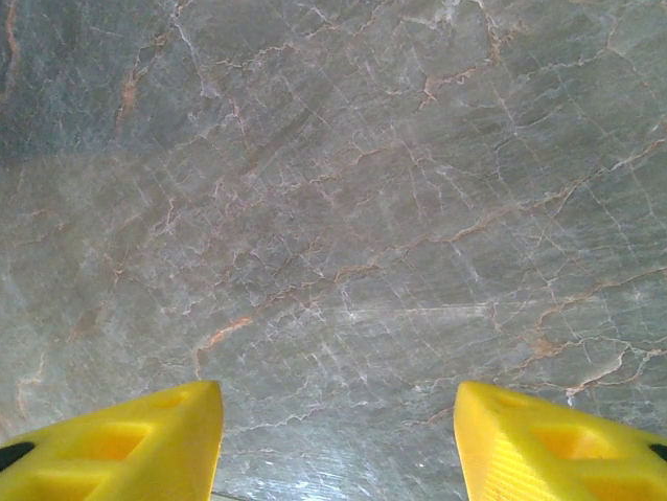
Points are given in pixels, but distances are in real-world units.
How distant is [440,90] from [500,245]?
0.077 m

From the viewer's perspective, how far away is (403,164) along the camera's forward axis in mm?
200

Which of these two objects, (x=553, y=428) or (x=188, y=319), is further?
(x=188, y=319)

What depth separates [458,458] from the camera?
0.255 m

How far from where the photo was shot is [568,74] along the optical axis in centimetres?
15.7

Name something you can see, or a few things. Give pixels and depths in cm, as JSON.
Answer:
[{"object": "bare marbled table", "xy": [344, 208], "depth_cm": 22.3}]

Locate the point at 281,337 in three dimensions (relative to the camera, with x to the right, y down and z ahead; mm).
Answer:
(-36, 60, 282)

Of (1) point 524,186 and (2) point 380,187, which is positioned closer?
(1) point 524,186

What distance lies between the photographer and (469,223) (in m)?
0.196

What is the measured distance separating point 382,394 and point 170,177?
19.8 cm

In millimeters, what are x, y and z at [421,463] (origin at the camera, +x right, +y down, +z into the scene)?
(58, 141, 270)

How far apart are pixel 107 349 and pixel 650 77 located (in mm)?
446

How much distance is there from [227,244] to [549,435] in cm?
23.1

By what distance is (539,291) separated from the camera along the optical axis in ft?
0.634

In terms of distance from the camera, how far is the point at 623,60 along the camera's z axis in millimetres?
148

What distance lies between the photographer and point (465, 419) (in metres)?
0.087

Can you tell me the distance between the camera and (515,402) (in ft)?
0.258

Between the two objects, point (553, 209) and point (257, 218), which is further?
point (257, 218)
